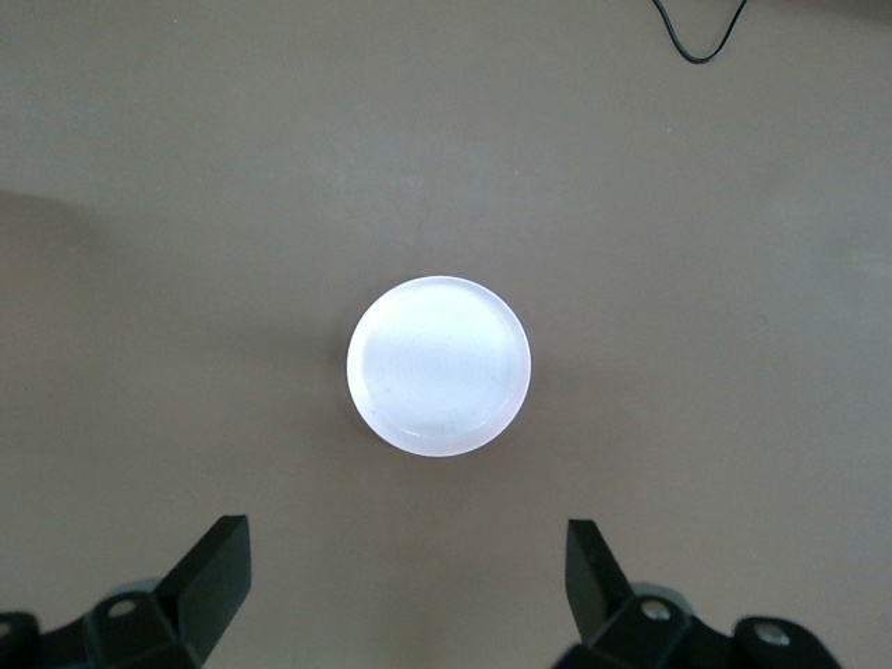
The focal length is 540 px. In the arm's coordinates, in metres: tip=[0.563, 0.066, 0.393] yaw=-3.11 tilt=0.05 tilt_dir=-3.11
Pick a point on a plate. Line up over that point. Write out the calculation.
Plate: pixel (438, 354)
Going straight down, the gripper lands at: (417, 350)
Gap right in the image ≈ 0.022 m
Gap up in the image ≈ -0.005 m
Image right, in the arm's axes = (cos(yaw), sin(yaw)) = (cos(-3.11), sin(-3.11)) = (-1.000, -0.032)
Image up, in the arm's axes = (-sin(yaw), cos(yaw)) = (0.032, -1.000)
Move = gap right × image right + gap up × image up = 0.022 × (-1.000, -0.032) + (-0.005) × (0.032, -1.000) = (-0.022, 0.004) m
New position = tip + move = (0.563, 0.066) + (-0.022, 0.004) = (0.541, 0.070) m
Length of the move = √((-0.022)² + 0.004²) = 0.022 m
Lined up already (within 0.02 m)? 0.022 ≥ 0.02, so no
